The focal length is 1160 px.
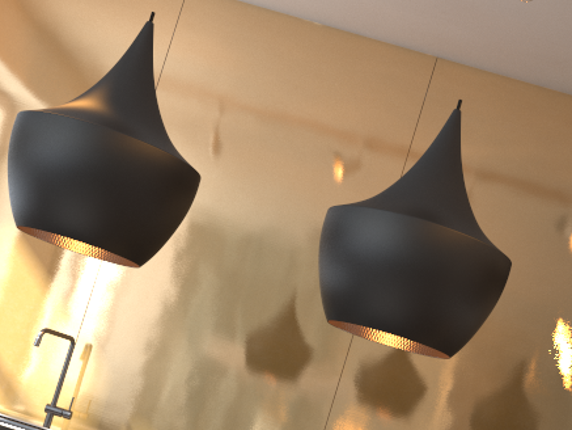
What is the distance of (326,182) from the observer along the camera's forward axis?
4.78 meters

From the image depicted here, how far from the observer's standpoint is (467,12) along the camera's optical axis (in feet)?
14.1

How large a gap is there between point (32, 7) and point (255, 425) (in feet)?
6.48

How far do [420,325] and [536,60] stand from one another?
2.48m

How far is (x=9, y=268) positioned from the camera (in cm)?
481

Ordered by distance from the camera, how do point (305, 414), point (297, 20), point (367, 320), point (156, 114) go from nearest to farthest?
point (367, 320) < point (156, 114) < point (305, 414) < point (297, 20)

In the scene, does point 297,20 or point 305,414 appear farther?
point 297,20

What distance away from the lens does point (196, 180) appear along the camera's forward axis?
2.53 m

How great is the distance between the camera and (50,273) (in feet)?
15.7

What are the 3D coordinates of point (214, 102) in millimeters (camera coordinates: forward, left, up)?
(4880, 293, 452)

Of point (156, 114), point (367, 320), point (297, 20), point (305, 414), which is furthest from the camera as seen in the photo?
point (297, 20)

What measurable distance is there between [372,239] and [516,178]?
2.54 metres

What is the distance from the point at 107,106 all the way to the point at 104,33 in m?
2.58

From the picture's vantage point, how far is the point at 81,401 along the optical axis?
467cm

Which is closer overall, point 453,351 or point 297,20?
point 453,351

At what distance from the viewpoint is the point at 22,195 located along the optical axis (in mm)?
2431

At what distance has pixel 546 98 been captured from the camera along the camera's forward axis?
4772mm

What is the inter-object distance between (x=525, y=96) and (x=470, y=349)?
41.6 inches

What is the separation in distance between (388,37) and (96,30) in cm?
121

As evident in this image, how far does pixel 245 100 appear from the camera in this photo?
4873 mm

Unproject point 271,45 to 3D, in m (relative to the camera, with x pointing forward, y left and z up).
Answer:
(4.91, 0.06, 0.69)

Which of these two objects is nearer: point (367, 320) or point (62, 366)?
point (367, 320)

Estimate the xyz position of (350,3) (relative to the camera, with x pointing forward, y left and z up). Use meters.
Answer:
(4.59, -0.25, 0.80)
